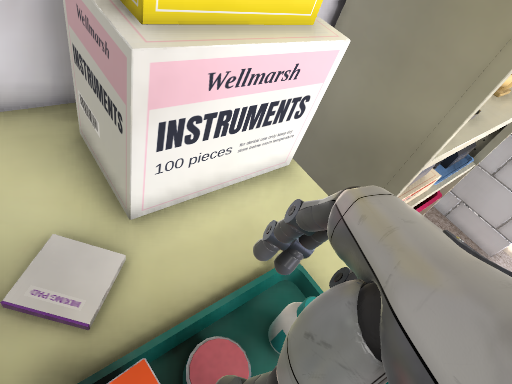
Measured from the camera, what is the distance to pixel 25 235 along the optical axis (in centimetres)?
32.8

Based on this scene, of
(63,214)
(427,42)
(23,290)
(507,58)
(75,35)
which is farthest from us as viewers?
(427,42)

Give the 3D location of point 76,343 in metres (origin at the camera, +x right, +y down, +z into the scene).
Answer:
(-0.155, 0.130, 0.280)

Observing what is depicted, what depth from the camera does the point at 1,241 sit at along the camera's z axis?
31.8 centimetres

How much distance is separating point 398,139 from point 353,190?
0.573 m

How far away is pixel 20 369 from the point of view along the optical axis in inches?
10.15

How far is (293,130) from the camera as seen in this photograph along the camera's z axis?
0.450 meters

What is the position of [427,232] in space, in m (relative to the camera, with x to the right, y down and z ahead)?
(0.052, 0.012, 0.098)

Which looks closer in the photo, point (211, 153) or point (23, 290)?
point (23, 290)

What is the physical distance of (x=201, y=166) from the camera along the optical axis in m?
0.381

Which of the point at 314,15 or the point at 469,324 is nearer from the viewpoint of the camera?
the point at 469,324

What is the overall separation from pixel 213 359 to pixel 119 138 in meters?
0.218

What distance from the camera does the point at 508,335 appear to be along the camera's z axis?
6.2 centimetres

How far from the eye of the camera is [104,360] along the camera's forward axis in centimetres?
27.8

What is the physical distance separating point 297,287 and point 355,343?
11.67 inches

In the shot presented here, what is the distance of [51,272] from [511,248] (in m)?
2.243

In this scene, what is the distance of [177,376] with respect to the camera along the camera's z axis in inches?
11.13

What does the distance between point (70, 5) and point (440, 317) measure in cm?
37.8

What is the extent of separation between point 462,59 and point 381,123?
17.4 centimetres

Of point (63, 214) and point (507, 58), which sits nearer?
point (63, 214)

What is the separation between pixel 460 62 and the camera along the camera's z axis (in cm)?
52.4

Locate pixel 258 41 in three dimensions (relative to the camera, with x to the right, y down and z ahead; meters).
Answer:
(0.002, -0.139, 0.300)

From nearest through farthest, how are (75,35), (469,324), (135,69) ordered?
(469,324)
(135,69)
(75,35)
